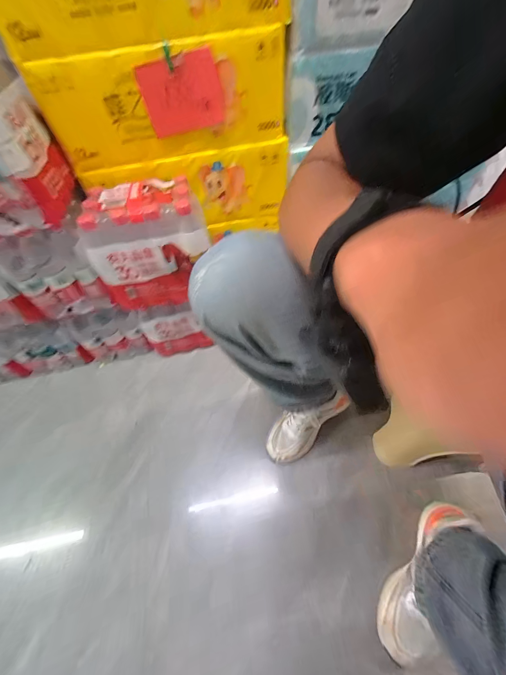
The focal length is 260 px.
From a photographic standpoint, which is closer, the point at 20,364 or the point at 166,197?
the point at 166,197

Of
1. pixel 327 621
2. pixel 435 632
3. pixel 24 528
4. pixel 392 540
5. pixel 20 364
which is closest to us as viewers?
pixel 435 632

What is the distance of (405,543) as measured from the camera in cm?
52.1

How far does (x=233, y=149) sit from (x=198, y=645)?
0.999m

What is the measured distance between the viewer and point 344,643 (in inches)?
17.80

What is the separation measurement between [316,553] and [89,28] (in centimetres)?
108.5

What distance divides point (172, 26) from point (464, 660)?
3.733 ft

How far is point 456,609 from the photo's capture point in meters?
0.352

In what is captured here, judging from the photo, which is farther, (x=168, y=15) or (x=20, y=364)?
(x=20, y=364)

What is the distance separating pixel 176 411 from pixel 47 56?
0.804m

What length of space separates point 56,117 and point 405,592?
43.17 inches

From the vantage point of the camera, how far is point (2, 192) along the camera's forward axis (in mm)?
440

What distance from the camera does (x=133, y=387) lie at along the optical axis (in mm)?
778

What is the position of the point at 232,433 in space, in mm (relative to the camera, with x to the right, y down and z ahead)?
(-54, 260, 694)

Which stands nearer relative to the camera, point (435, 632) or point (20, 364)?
point (435, 632)

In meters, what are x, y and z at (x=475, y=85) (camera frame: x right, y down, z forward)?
(0.184, -0.208, 0.213)

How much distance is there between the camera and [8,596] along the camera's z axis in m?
0.535

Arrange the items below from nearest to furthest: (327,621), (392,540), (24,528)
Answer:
(327,621) → (392,540) → (24,528)

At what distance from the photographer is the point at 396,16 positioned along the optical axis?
0.512m

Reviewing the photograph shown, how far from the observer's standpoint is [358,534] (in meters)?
0.548

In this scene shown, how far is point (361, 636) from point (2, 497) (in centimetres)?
86.2

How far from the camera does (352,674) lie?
43.0 centimetres

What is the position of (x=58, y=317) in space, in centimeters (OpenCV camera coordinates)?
(-50.9, -5.2, 67.4)
